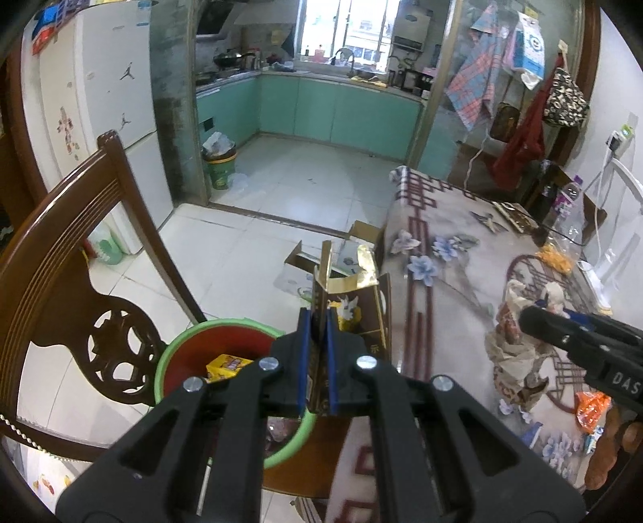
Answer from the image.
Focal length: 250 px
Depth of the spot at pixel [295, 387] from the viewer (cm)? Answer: 7.1 centimetres
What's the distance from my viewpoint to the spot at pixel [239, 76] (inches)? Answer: 66.5 inches
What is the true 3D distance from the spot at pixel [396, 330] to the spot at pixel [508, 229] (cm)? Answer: 51.0 centimetres
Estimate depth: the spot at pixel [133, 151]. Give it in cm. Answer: 96.3 centimetres
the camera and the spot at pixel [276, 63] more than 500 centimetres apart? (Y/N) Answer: N
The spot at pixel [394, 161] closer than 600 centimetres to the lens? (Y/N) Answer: Y
